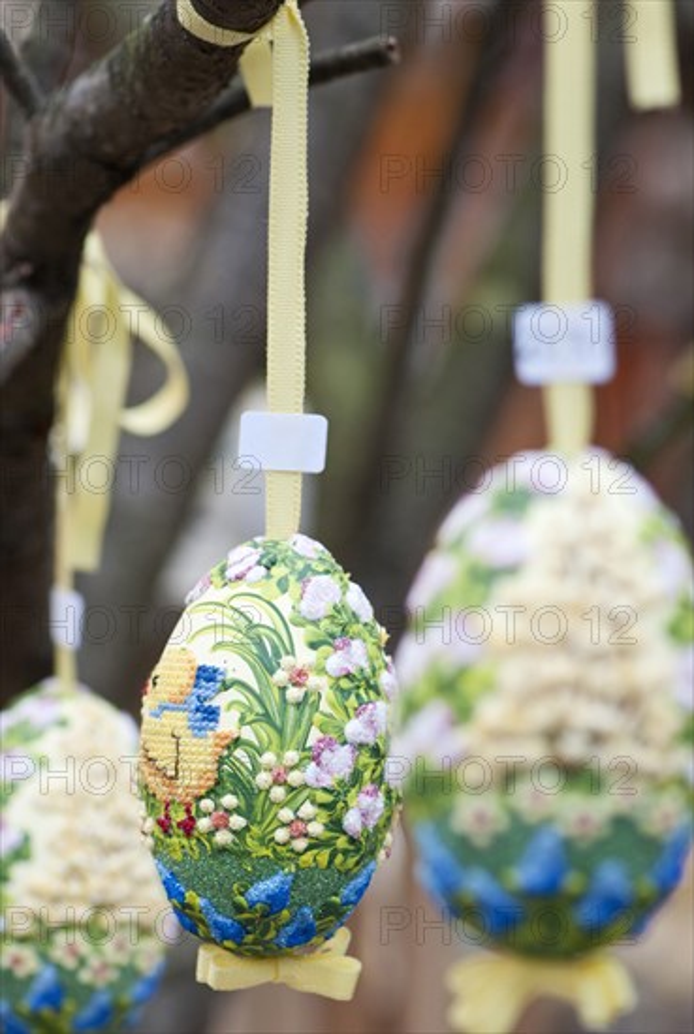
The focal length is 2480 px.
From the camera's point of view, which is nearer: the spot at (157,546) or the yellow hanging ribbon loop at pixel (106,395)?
yellow hanging ribbon loop at pixel (106,395)
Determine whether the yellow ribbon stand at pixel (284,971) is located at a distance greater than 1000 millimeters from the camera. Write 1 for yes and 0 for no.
0
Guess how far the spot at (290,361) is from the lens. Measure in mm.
418
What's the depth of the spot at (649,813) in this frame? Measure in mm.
515
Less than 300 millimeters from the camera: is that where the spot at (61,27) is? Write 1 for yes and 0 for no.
0
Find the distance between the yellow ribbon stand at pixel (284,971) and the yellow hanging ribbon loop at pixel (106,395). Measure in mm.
154
